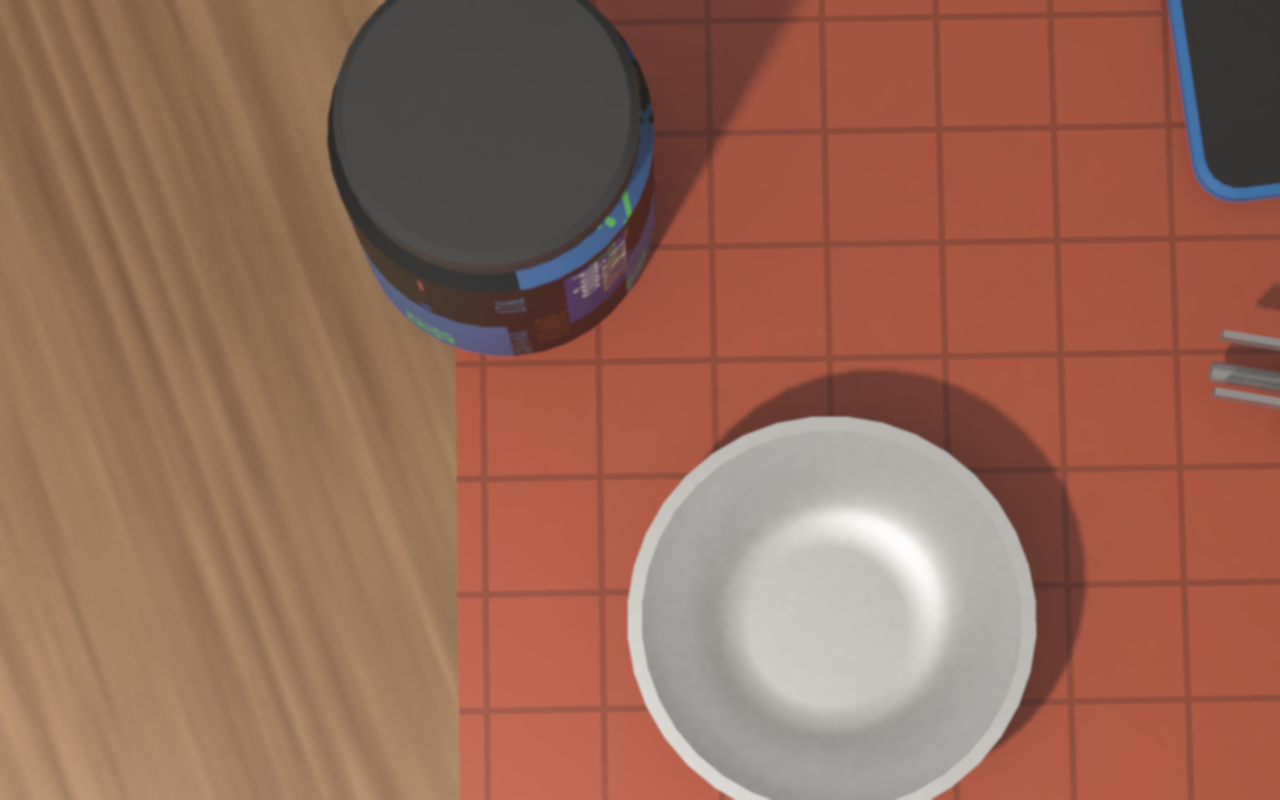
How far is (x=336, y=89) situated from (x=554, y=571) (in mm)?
146

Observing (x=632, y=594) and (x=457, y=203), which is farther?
(x=632, y=594)

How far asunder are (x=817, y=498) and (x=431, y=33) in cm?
15.5

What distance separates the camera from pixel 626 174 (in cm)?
78.6

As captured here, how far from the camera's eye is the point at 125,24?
2.972 feet

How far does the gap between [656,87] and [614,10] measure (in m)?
0.020

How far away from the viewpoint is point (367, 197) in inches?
30.89

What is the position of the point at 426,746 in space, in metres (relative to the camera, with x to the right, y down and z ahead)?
(-0.047, 0.076, 0.884)

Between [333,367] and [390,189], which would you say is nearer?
[390,189]

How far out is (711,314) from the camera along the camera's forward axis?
896 millimetres

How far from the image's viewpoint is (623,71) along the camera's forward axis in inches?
30.99

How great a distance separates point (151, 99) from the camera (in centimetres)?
90.3

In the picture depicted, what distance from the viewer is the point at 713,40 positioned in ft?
2.967

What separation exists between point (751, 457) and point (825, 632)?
0.044 meters

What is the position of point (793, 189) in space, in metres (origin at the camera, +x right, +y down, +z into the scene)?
(0.034, -0.047, 0.900)

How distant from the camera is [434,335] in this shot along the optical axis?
2.906 ft

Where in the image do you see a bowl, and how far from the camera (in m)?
(831,615), 0.883 m
